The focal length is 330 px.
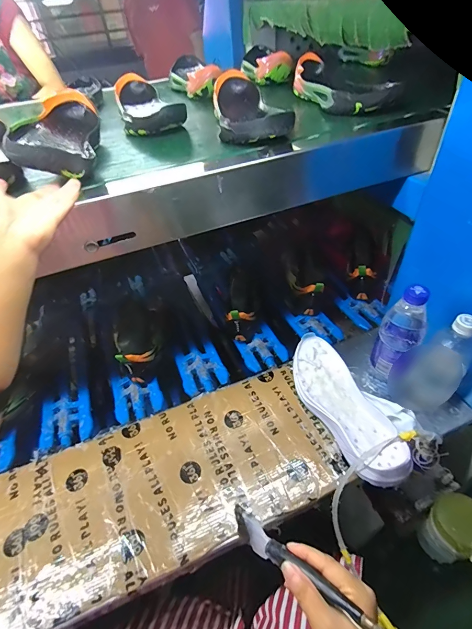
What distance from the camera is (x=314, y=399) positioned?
577mm

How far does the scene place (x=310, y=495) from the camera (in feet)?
1.63

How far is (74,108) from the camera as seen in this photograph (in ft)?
1.79

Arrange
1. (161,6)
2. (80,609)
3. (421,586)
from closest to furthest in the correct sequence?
(80,609) → (421,586) → (161,6)

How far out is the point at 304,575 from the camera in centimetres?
31.0

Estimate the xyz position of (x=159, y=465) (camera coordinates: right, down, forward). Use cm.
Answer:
(-12.6, 24.8, 54.2)

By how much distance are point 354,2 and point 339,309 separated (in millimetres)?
616

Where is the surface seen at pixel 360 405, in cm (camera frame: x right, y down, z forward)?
(21.5, 15.7, 57.3)

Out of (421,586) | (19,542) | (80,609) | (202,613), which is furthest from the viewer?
(421,586)

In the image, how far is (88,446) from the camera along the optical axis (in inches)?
22.68

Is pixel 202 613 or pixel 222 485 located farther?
pixel 202 613

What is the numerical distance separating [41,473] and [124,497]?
0.15m

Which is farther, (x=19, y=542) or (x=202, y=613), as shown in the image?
(x=202, y=613)

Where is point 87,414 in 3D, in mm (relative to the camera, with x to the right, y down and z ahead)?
(-306, 205, 679)

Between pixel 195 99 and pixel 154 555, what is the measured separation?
0.86 m

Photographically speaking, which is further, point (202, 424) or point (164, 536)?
point (202, 424)

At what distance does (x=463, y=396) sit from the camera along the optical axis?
1.979 ft

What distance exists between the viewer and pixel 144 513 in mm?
495

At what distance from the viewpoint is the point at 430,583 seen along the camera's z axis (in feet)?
3.41

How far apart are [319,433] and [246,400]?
0.461ft

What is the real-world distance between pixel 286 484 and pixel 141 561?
0.749 ft

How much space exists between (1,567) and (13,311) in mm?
415

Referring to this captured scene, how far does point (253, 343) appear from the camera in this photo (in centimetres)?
76.5
